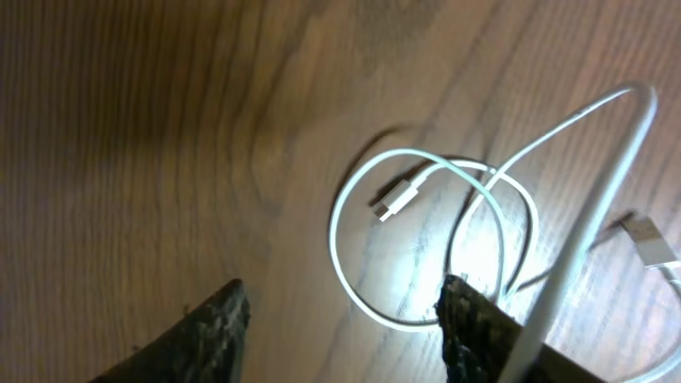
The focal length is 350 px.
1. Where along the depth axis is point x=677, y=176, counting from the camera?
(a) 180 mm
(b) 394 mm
(a) 180 mm
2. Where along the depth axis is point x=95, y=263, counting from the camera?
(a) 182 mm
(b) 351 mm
(a) 182 mm
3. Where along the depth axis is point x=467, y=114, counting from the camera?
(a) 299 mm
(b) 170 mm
(b) 170 mm
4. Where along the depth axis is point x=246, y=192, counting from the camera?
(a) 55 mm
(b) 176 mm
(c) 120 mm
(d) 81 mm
(b) 176 mm
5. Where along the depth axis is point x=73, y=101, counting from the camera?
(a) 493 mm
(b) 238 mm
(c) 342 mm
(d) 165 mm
(d) 165 mm
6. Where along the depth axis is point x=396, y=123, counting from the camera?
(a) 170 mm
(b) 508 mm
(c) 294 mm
(a) 170 mm
